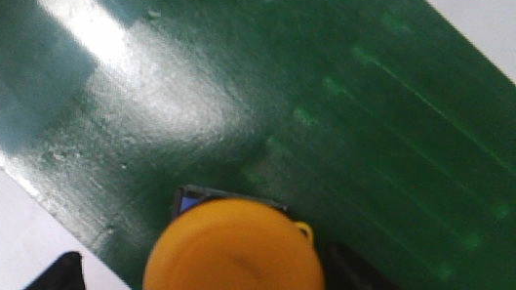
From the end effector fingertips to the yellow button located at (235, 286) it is 11 mm.
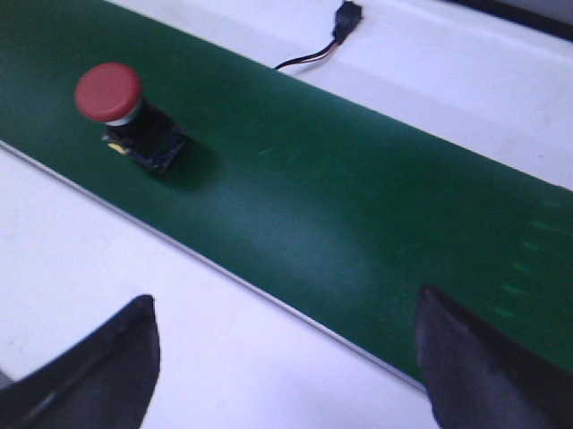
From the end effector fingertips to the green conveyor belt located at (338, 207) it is 175 mm.
